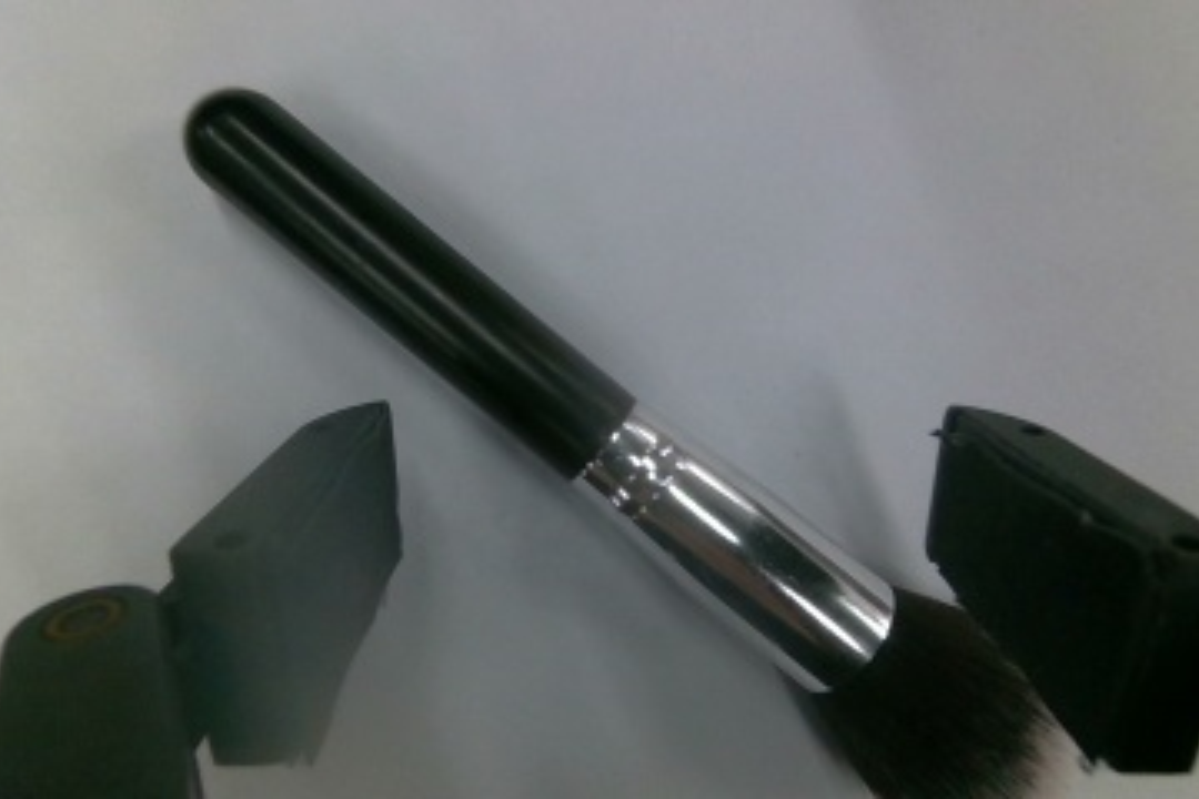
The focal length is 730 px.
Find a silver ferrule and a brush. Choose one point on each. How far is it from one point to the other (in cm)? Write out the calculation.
Silver ferrule: at (804, 600), depth ≈ 10.9 cm
Brush: at (924, 707), depth ≈ 10.6 cm
Offset in the image plane ≈ 2.3 cm
Depth offset = 10.9 - 10.6 = 0.3 cm
Distance = √(offset in the image plane² + depth offset²) = √(2.3² + 0.3²) = 2.3 cm
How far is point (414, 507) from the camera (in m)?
0.125
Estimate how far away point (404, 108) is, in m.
0.120
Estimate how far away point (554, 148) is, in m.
0.121
